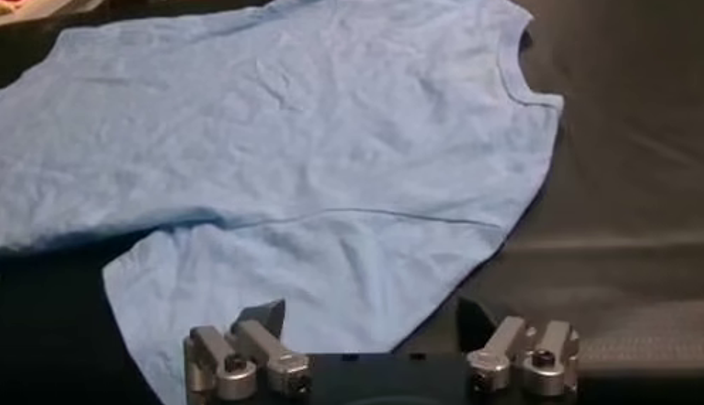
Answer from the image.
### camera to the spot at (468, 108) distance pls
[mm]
340 millimeters

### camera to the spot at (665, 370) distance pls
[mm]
197 millimeters

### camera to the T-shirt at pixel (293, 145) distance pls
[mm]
340 millimeters

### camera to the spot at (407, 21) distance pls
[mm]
447 millimeters

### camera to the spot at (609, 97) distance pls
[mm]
326 millimeters

